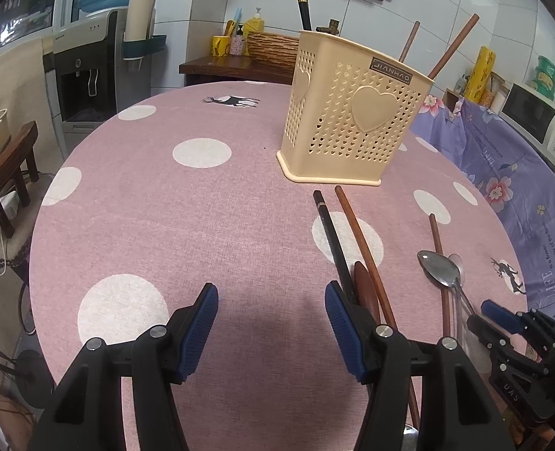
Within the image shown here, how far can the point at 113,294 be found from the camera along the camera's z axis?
126mm

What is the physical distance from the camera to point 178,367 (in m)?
0.059

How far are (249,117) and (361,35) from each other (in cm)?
103.4

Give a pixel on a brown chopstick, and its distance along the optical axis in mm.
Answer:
[359,234], 206 mm

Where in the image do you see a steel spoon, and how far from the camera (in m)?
[439,272], 0.188 m

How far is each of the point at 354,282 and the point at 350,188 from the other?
5.14 inches

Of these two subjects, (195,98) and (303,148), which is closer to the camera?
(303,148)

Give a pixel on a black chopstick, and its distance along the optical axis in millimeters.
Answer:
[332,237], 197 millimeters

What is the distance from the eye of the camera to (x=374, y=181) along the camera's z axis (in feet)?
0.906

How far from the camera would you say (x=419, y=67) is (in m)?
0.876

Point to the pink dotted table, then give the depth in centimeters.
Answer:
(180,230), 17.5 centimeters

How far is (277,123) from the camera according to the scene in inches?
13.66

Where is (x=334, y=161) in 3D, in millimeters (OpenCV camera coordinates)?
(61, -68, 239)

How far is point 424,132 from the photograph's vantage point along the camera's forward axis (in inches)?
26.79

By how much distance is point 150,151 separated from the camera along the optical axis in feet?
0.789

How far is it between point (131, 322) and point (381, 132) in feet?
0.915

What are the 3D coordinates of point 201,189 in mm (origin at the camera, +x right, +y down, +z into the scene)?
(-72, -34, 211)

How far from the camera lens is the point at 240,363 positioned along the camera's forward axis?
119 millimetres

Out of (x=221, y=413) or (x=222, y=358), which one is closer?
(x=221, y=413)

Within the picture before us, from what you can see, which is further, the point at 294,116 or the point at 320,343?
the point at 294,116

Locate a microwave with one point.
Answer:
(534,115)

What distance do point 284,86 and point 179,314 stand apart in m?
0.615

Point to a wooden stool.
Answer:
(1, 169)
